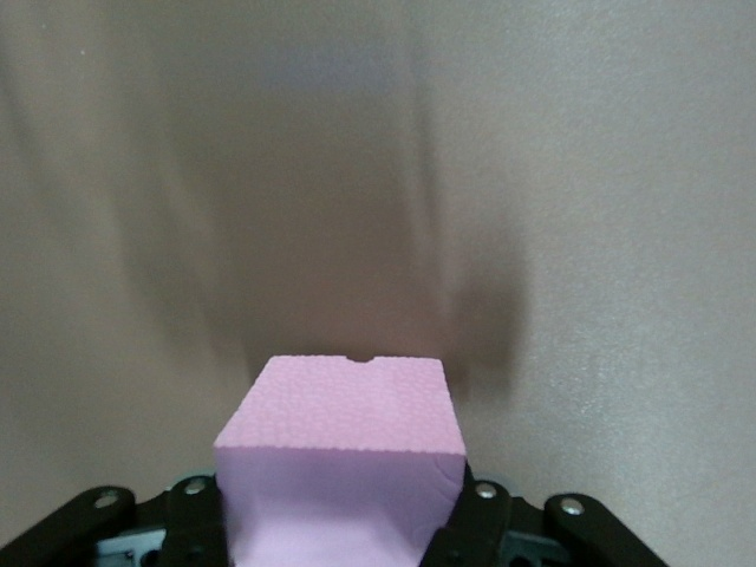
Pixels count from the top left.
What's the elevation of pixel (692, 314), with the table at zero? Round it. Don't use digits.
Zero inches

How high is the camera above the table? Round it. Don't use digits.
Six inches

